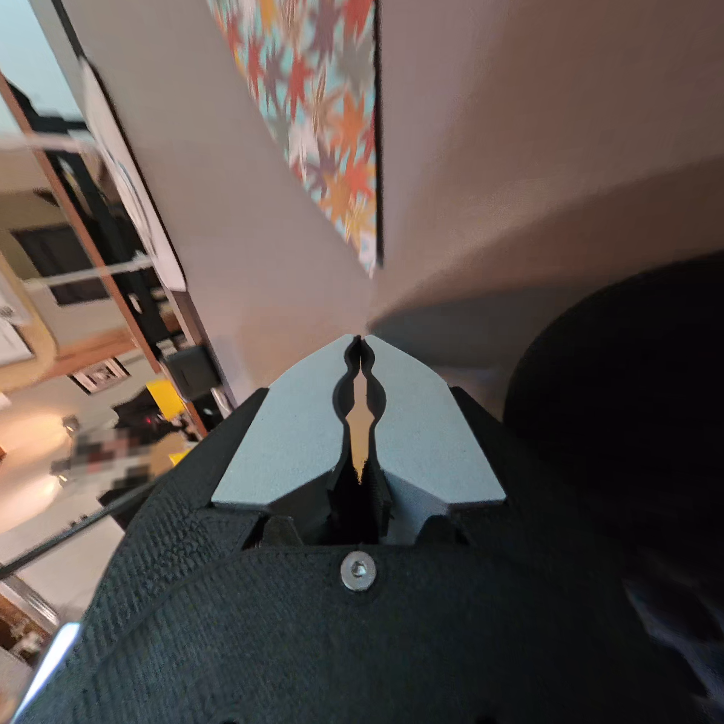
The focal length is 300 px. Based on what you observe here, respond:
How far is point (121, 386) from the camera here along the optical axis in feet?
10.65

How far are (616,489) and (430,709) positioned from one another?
0.186 ft

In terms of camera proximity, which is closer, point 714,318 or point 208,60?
point 714,318

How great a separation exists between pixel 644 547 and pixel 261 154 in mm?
198

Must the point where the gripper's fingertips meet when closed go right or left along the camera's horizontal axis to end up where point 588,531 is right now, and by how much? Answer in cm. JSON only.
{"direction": "right", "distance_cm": 4.4}

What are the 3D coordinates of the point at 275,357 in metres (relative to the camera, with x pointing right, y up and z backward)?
(-0.072, 0.004, -0.253)

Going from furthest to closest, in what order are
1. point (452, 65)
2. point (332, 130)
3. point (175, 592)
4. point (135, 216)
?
point (135, 216) → point (332, 130) → point (452, 65) → point (175, 592)

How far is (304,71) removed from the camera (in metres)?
0.11

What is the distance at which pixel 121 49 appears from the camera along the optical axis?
0.734ft

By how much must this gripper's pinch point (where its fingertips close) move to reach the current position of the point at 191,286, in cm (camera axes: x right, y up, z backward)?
(-20.6, 8.1, -22.5)

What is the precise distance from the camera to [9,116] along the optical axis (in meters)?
2.91

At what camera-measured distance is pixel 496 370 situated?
101 mm

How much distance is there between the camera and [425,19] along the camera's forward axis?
74 mm

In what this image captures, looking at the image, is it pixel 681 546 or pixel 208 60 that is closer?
pixel 681 546

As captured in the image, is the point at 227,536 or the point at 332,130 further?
the point at 332,130

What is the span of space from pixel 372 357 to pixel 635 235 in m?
0.07

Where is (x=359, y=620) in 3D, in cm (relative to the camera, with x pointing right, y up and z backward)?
(0.0, -3.7, -4.4)

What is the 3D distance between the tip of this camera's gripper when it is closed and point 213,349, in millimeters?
353

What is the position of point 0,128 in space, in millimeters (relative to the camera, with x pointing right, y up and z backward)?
(-3419, 2216, -2877)

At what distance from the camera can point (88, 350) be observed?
2.09m

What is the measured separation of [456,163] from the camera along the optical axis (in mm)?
83

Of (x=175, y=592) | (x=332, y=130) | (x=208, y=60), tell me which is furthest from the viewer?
(x=208, y=60)

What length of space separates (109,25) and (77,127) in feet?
5.80

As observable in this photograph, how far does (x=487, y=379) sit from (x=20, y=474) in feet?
18.37

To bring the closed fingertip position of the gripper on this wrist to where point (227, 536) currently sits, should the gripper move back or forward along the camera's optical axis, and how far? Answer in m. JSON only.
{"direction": "back", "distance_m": 0.086}

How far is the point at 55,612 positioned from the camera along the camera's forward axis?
374.9 centimetres

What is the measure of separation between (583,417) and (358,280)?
9.7 cm
